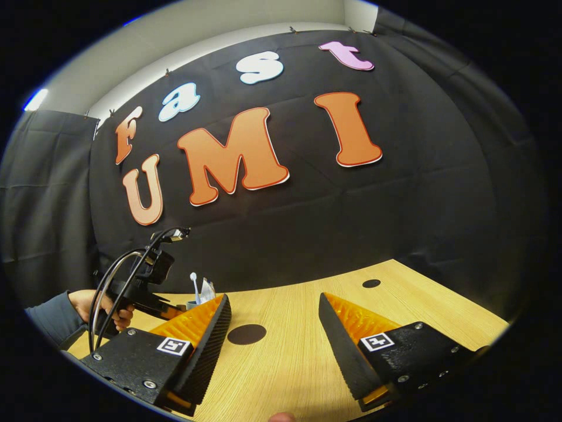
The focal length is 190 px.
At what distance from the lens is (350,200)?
512 mm

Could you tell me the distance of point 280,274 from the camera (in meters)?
0.58

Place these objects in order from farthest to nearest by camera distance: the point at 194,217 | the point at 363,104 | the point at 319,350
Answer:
the point at 194,217 > the point at 363,104 > the point at 319,350

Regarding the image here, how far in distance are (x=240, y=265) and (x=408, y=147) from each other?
70.5 centimetres

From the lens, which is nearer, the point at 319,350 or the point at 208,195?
the point at 319,350

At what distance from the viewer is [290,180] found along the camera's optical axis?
53.4 centimetres

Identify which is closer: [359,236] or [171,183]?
[359,236]

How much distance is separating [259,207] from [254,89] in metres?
0.48

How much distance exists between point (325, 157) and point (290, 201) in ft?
0.58

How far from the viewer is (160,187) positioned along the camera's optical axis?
636mm

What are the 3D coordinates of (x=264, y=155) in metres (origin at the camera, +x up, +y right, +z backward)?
(0.190, -0.046, -0.539)

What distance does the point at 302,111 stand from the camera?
507mm

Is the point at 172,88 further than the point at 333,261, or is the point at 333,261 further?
the point at 172,88

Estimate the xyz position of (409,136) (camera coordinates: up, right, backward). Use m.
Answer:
(0.271, 0.413, -0.448)

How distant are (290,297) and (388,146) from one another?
58.2cm

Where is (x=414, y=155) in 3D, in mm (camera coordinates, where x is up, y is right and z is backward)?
(201, 420, -454)

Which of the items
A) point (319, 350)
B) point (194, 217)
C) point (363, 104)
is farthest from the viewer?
point (194, 217)

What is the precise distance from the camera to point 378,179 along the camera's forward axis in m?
0.49

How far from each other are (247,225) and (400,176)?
50.7cm

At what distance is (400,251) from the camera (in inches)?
19.97

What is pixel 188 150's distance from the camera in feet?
1.95

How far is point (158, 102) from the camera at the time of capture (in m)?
0.64

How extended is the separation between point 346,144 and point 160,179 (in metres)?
0.69
